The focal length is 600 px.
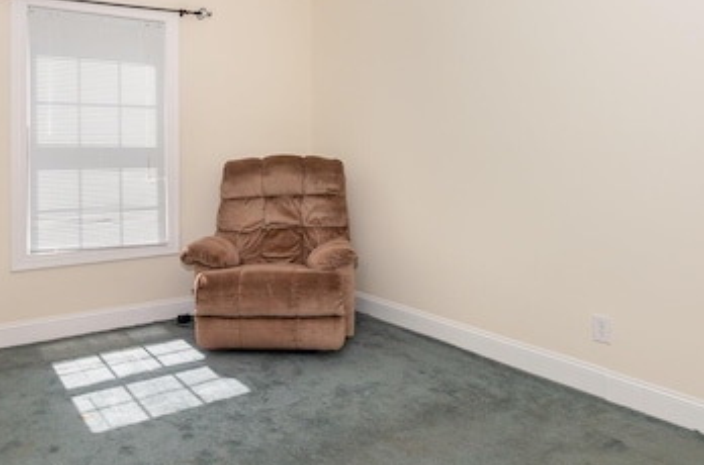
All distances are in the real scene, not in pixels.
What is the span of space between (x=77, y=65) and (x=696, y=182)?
344 centimetres

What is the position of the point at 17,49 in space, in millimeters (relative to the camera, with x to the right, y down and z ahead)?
(-2011, -1095, 3365)

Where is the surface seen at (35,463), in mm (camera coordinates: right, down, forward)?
(-1197, 861, 2303)

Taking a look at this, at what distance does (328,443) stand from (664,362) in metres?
1.53

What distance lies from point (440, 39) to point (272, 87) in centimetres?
146

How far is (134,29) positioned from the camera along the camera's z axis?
3.80 metres

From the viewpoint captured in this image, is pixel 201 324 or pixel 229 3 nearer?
pixel 201 324

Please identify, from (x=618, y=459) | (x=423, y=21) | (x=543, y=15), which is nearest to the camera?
(x=618, y=459)

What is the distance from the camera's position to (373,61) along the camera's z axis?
415 centimetres

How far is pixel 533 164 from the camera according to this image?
3.25m

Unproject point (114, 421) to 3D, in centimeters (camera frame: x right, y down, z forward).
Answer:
(-104, 81, 266)

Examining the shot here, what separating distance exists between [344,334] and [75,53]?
242 centimetres

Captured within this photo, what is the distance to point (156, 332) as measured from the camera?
153 inches

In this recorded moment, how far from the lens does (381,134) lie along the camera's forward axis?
416 centimetres

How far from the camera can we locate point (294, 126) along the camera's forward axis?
471 centimetres

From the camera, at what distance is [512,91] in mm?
3300

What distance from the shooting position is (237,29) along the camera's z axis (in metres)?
4.28

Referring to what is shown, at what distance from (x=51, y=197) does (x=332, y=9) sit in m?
2.42

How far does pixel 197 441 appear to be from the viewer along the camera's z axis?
8.24ft

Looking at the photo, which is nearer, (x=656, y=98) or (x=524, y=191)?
(x=656, y=98)

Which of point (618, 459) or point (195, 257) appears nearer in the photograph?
point (618, 459)

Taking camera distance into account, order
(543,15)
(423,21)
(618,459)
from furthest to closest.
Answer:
1. (423,21)
2. (543,15)
3. (618,459)

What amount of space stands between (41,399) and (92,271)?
1138 mm
